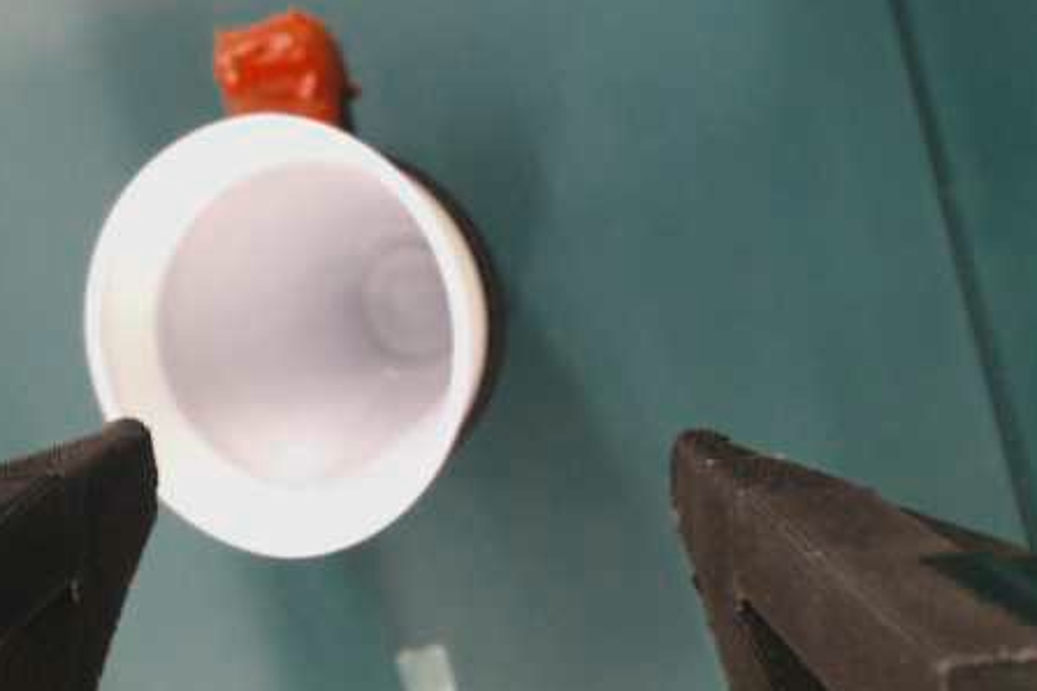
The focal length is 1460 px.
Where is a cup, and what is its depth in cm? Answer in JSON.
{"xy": [284, 337], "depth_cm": 32.8}
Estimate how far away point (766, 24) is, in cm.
34.8
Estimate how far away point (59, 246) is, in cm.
36.1
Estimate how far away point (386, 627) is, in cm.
36.8
